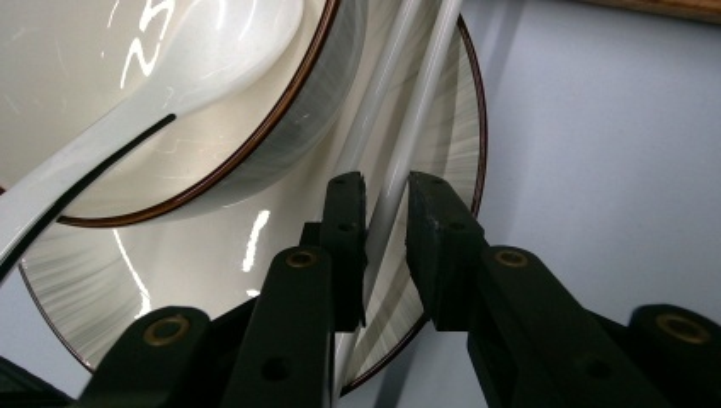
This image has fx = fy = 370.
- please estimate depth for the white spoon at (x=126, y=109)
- 9.8 centimetres
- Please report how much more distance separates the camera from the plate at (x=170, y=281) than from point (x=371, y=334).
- 3.8 centimetres
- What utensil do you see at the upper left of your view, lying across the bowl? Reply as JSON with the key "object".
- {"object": "spoon"}
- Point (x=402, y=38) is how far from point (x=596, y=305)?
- 11.0 centimetres
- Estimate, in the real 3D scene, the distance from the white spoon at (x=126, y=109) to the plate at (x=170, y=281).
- 8.0 centimetres
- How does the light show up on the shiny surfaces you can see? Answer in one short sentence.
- Bright white reflections of the lights show on the glossy dishes.
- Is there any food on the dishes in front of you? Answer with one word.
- No
